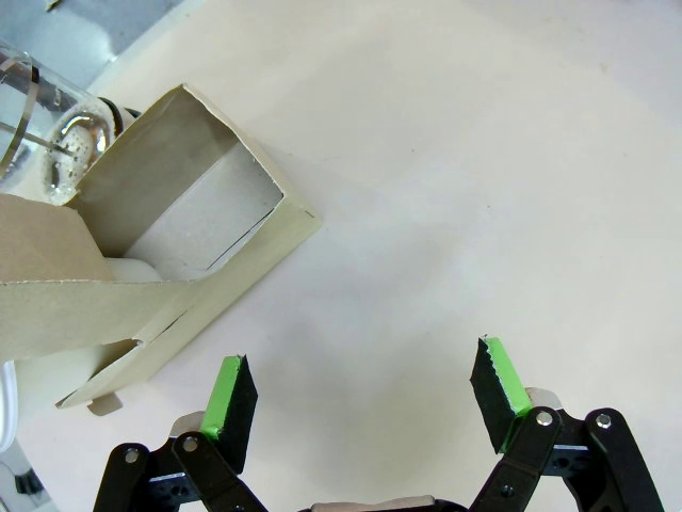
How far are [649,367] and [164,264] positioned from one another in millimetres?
359

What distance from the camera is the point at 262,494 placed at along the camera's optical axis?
9.42 inches

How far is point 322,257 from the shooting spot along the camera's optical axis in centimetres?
24.3

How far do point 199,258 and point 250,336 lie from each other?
0.07 m

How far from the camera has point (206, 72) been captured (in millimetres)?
266

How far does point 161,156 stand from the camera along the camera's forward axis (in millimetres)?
205

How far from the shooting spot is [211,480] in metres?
0.07

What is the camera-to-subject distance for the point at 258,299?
0.25 metres

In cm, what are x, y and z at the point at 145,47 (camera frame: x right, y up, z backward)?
(-17.5, 19.2, -27.8)

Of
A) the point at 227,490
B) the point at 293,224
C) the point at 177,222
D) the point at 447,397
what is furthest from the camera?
the point at 177,222

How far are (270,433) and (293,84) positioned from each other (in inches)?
9.54

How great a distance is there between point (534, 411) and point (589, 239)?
0.18m

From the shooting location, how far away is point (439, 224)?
9.19 inches

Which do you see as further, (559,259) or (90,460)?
(90,460)

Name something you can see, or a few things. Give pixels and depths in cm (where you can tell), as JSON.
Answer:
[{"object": "carrier", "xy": [193, 213], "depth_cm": 25.9}, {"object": "bare worktop", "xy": [480, 160], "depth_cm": 23.2}, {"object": "glass pitcher", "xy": [43, 107]}]

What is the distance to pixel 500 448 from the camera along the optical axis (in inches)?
3.87

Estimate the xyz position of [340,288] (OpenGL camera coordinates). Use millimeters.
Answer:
(0, -17, -240)

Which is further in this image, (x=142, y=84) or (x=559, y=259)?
(x=142, y=84)
